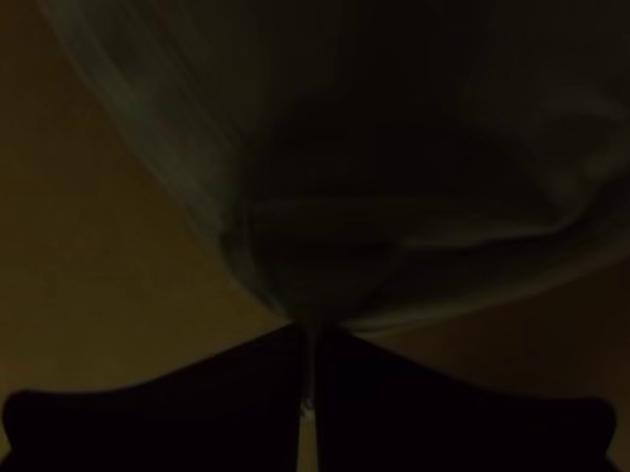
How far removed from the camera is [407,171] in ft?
0.356

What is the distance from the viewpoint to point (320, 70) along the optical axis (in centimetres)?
10.9

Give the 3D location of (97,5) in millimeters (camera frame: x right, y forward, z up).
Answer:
(-62, 101, 66)

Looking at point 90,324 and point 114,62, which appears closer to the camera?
point 114,62

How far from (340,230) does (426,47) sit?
5.4 cm

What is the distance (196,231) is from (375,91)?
2.57 inches

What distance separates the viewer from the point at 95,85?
0.110 metres

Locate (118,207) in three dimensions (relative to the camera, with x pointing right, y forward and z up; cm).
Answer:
(-6.0, 12.5, 0.8)

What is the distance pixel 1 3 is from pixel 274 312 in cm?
13.7

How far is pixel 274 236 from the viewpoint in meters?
0.115

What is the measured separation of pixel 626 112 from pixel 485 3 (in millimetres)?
51

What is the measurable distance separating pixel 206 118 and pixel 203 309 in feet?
0.201

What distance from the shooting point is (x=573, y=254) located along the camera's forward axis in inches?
4.53

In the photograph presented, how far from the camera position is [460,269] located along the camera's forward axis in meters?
0.116

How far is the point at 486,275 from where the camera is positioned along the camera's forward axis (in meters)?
0.117

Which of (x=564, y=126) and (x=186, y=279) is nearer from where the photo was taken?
(x=564, y=126)

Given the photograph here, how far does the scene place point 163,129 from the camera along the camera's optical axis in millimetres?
115

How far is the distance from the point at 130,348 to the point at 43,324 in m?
0.039

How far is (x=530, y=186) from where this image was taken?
0.107 meters

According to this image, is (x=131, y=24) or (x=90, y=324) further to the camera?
(x=90, y=324)

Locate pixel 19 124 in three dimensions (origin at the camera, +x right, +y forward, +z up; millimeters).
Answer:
(-96, 114, 35)
